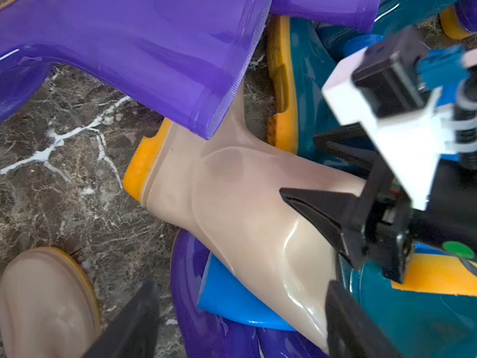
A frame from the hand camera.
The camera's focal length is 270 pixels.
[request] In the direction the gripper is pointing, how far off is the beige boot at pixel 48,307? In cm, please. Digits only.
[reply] 10.4
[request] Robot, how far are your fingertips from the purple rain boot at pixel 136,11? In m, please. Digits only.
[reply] 0.278
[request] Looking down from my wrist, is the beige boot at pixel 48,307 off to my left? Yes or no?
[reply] Yes
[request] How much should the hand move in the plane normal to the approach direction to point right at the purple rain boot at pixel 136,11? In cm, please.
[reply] left by 10.8, up by 7.5
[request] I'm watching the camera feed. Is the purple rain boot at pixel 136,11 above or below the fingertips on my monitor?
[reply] Above
